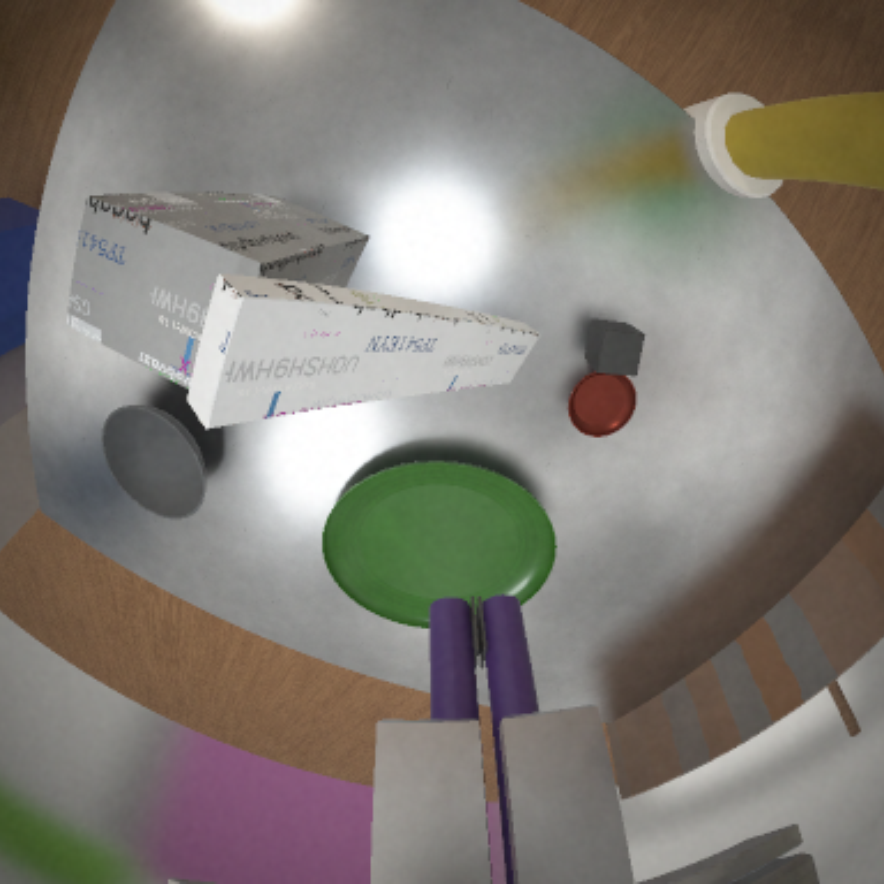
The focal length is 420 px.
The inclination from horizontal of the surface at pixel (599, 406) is 0 degrees.
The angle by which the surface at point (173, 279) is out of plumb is 90 degrees.
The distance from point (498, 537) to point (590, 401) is 17 centimeters.
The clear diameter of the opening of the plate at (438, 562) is 24 centimeters.
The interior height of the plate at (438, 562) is 2 centimeters.
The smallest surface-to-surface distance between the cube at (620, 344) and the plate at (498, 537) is 12 centimeters.
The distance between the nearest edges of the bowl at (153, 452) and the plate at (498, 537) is 12 centimeters.
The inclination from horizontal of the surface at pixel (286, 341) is 55 degrees.
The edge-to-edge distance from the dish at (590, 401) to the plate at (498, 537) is 7 centimeters.
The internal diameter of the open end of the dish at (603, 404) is 6 centimeters.
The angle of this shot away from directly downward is 30 degrees.
